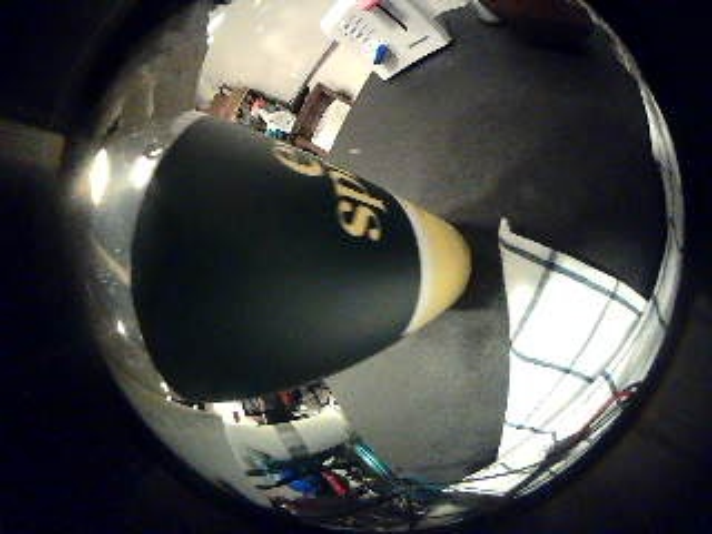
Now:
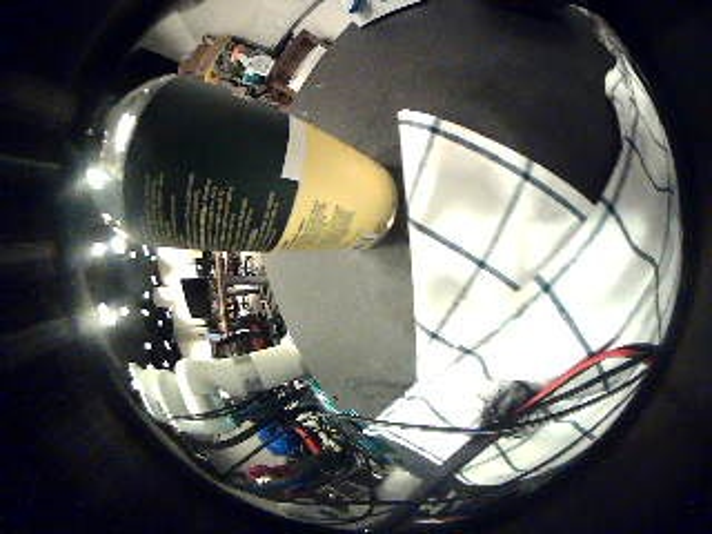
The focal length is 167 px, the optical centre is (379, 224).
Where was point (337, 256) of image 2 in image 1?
[414, 367]
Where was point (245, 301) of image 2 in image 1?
hidden
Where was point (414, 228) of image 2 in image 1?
[517, 358]
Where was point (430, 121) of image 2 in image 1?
[545, 253]
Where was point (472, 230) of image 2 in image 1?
[566, 351]
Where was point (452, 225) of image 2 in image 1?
[551, 351]
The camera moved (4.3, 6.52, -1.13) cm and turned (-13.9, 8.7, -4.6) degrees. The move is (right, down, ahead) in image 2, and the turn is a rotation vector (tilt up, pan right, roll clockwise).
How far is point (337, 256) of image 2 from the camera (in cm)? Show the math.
Same point in image 1: (414, 367)
Lens distortion: too large to triangulate
Depth by eye ≈ 15.9 cm
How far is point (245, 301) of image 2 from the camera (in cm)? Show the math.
Same point in image 1: hidden, so can't triangulate
Depth by eye ≈ 278.3 cm
